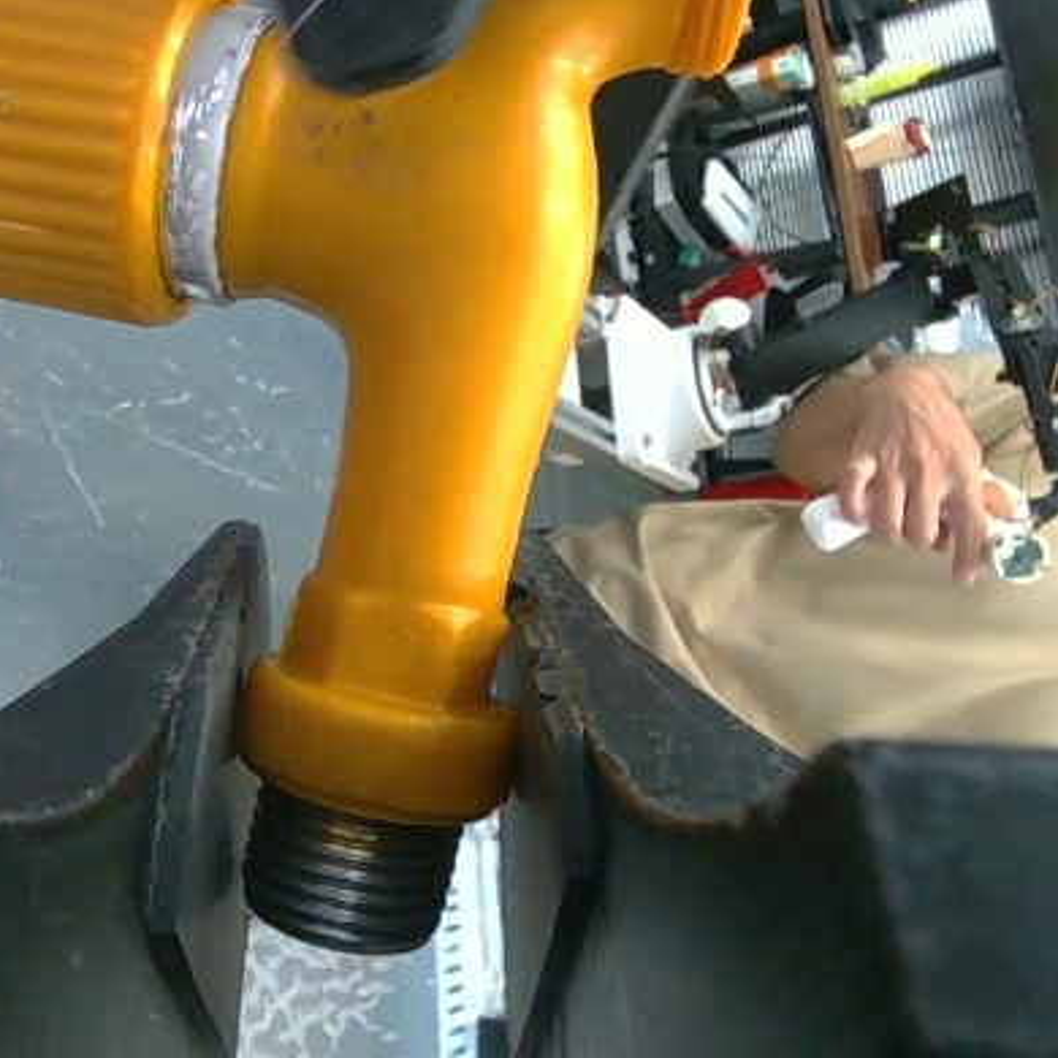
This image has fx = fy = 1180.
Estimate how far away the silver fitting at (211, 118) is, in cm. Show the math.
True size ≈ 2.7 cm
Endpoints: (186, 296), (228, 9)
Size in the image = √((228 − 186)² + (296 − 9)²) = 290 px
Depth = focal length × true size ÷ size in the image = 1180 × 2.7 ÷ 290 = 11.0 cm
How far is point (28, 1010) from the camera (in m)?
0.057
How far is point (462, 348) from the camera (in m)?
0.106
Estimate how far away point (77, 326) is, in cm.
53.6
